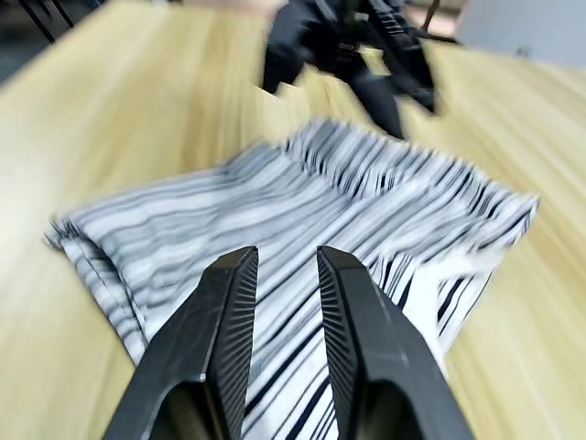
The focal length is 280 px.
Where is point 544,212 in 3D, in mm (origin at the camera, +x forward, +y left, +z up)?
(260, -236, 23)

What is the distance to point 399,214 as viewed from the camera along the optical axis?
0.736 ft

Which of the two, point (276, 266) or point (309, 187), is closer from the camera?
point (276, 266)

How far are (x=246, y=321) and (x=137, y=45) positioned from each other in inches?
17.50

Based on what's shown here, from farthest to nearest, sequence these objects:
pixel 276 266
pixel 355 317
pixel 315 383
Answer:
pixel 276 266 → pixel 315 383 → pixel 355 317

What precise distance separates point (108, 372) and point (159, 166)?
154 mm

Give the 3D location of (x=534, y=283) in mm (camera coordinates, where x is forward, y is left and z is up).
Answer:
(203, -177, -35)

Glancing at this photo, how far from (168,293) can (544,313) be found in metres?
0.243

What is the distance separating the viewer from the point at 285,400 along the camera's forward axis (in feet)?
0.428

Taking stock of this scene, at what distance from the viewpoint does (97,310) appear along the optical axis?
14.6cm

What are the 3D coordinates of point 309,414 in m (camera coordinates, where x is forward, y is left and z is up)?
(0.128, -0.008, -0.082)

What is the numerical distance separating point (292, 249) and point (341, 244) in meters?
0.037

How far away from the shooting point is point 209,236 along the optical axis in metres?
0.184

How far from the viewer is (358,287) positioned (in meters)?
0.068

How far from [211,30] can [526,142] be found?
483 mm

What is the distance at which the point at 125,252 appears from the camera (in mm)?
166

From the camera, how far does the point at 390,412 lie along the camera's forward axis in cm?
5.2

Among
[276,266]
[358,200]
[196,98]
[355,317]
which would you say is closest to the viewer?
[355,317]

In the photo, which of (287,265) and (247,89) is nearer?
(287,265)

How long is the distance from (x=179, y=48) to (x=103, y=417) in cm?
43.4

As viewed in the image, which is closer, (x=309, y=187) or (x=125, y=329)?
(x=125, y=329)

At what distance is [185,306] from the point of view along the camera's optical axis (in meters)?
0.064

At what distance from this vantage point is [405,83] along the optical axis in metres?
0.189
